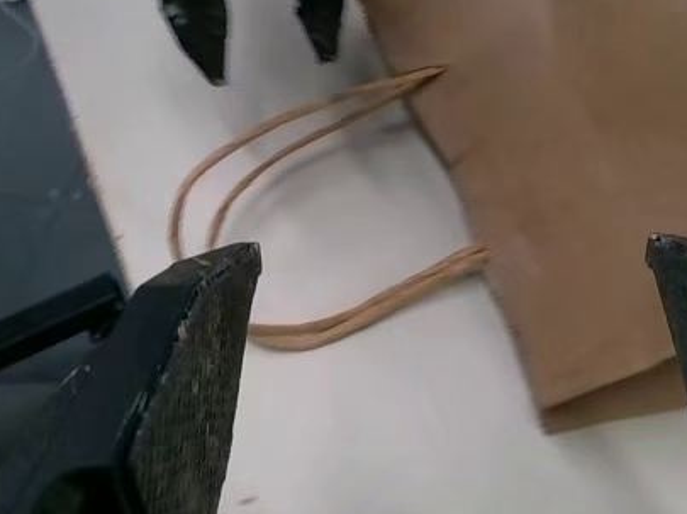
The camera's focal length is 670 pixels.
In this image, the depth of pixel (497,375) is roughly 21.2 cm.
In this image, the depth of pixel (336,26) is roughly 21.8 cm.
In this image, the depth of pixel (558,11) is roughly 21.2 cm.
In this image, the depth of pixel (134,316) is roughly 7.5 cm.
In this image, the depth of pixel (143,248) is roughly 24.9 cm.
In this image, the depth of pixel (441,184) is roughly 24.9 cm.
